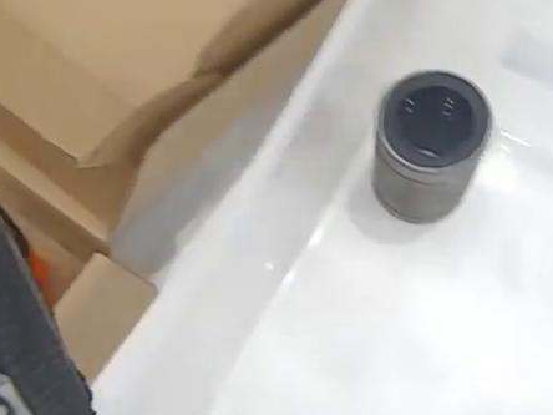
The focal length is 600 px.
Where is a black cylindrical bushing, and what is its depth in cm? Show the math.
Location: (430, 146)
Opposite edges: (375, 125), (478, 167)
Size in pixels = sqrt((478 - 375)^2 + (167 - 125)^2) = 111 px
True size: about 4.8 cm
Distance from the camera = focal length * true size / size in pixels = 600 * 4.8 / 111 = 25.9 cm
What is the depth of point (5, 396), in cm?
8.6
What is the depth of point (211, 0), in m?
0.298
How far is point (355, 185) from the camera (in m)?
0.323
